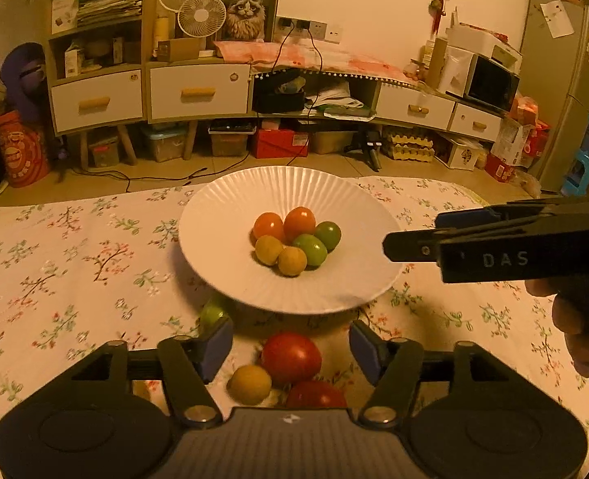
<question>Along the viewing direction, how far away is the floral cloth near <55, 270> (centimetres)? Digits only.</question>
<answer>24</answer>
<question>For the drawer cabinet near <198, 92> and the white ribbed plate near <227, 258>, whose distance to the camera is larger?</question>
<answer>drawer cabinet</answer>
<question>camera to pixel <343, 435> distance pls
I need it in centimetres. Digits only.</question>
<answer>5</answer>
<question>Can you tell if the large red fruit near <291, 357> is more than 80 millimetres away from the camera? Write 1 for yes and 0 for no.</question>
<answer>1</answer>
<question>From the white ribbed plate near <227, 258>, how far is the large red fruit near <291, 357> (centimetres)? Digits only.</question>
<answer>11</answer>
